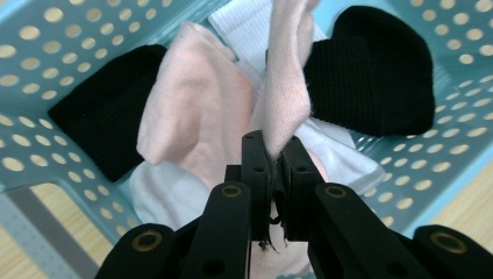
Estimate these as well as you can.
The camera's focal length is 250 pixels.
the soft pink knitted sock at pixel (198, 112) real width: 5.8 centimetres
the basket at pixel (64, 36) camera range: 14.4 centimetres
distance camera to the soft pink knitted sock at pixel (198, 112): 15.2 centimetres
